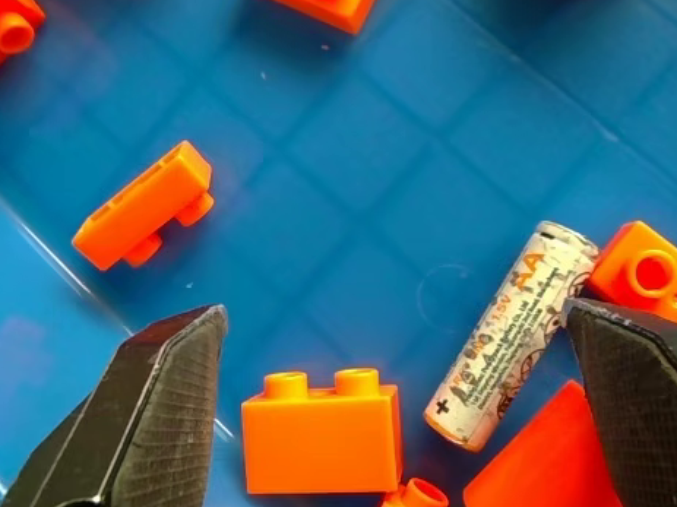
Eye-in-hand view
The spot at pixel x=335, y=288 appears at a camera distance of 14 cm.
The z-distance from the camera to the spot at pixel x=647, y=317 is 9 cm.
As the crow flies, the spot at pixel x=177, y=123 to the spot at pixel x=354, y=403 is 8 cm.
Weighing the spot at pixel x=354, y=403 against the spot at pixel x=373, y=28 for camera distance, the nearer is the spot at pixel x=354, y=403.
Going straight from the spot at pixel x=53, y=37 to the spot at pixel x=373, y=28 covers 8 cm.
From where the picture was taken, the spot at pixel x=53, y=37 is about 15 cm away.
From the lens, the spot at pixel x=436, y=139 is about 13 cm away.
